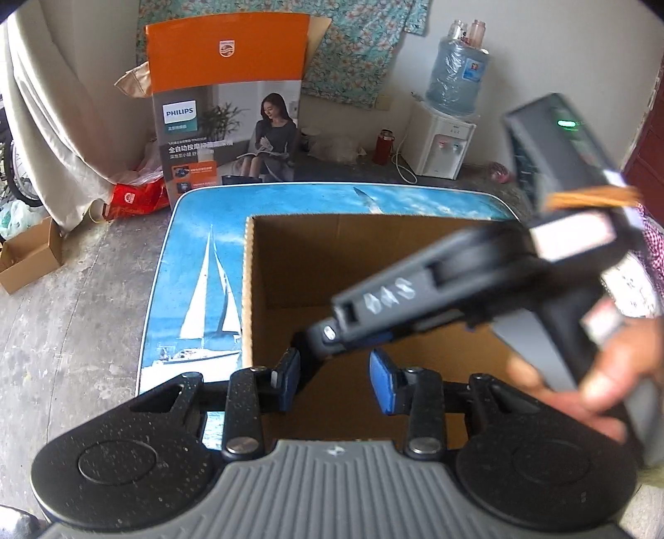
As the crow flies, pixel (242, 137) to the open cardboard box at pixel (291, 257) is 0.776 m.
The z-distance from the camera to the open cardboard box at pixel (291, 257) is 0.264 m.
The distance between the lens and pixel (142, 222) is 1.038 m.
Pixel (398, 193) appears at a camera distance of 0.499 m.
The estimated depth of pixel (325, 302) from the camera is 0.317 m.
